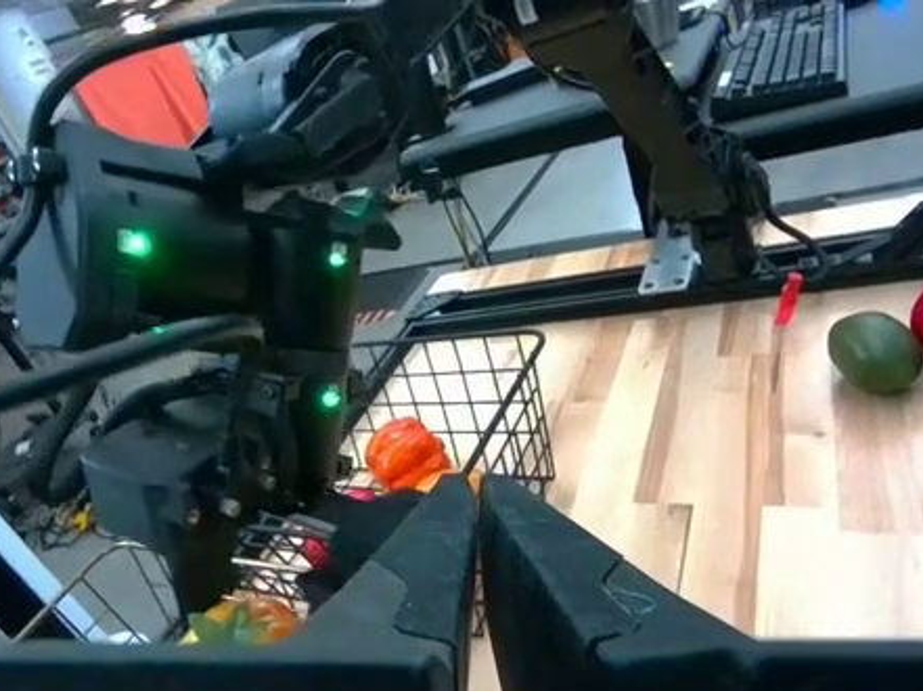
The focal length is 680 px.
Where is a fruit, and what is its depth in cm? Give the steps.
Position in the image: (875, 352)
Opposite edges: (875, 313), (875, 392)
Size in the image = 392 - 313 = 79 px
Real size ≈ 5.8 cm
Depth = focal length × real size / size in the image = 680 × 5.8 / 79 = 49.9 cm
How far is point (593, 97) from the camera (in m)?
0.967
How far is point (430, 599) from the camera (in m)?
0.065
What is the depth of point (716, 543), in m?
0.439
